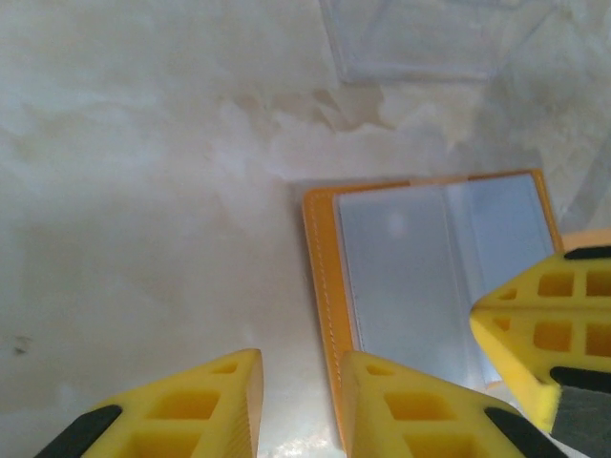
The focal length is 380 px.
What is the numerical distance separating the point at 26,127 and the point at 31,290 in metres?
0.051

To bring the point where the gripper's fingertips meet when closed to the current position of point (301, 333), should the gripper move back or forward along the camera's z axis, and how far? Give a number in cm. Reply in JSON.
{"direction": "forward", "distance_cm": 5.2}

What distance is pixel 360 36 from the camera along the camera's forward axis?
180 mm

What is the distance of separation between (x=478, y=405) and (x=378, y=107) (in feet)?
0.481

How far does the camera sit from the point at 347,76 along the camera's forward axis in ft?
0.569

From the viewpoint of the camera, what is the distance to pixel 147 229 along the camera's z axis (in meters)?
0.127

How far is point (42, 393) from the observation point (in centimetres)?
10.8

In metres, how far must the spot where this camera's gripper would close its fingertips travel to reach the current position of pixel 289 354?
0.050

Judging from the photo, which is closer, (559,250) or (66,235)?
(66,235)

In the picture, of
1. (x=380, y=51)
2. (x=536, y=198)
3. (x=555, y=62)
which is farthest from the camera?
(x=555, y=62)

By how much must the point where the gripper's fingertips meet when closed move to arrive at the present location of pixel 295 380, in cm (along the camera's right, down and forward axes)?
(-0.2, 2.2, 4.8)

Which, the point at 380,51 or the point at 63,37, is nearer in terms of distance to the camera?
the point at 63,37

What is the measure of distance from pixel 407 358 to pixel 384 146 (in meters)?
0.096

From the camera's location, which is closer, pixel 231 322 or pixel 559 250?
pixel 231 322

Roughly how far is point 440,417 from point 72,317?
0.107 meters

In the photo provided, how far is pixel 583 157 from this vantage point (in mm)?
250

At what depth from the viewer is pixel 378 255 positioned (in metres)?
0.157

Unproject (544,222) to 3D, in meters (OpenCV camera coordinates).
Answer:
(0.137, -0.005, 0.208)

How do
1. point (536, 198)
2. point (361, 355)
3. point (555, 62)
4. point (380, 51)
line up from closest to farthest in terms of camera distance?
point (361, 355) < point (380, 51) < point (536, 198) < point (555, 62)

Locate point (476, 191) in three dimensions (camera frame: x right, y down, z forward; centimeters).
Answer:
(9.0, -2.1, 19.0)

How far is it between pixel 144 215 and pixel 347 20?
0.132 meters

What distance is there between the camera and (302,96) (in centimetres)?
16.2

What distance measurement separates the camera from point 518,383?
115 millimetres

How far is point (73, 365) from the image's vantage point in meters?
0.113

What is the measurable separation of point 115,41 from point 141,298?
9.1 cm

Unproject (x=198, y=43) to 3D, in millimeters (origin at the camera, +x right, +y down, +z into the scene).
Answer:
(-39, -74, 145)

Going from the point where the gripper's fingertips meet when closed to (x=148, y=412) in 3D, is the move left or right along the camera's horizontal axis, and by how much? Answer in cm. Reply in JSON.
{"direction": "left", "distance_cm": 2.6}
